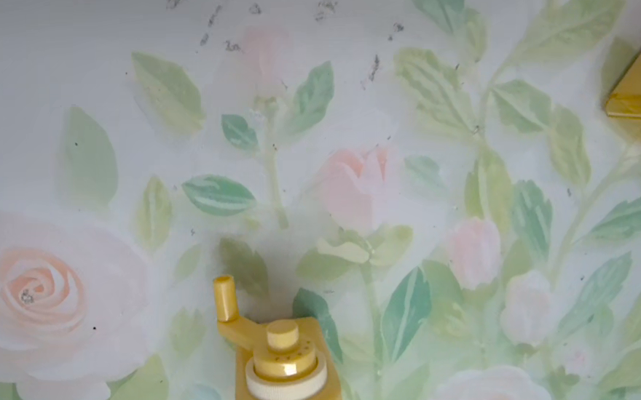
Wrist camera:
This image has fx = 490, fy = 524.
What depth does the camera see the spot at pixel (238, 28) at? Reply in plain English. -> 243 millimetres, roughly.
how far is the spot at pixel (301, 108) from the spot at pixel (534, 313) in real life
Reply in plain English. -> It comes to 180 millimetres.
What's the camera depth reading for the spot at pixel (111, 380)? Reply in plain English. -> Roughly 264 millimetres.
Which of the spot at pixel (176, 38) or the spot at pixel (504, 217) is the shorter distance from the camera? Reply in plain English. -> Closer: the spot at pixel (176, 38)
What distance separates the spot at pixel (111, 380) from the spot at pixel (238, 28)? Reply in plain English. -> About 191 millimetres.
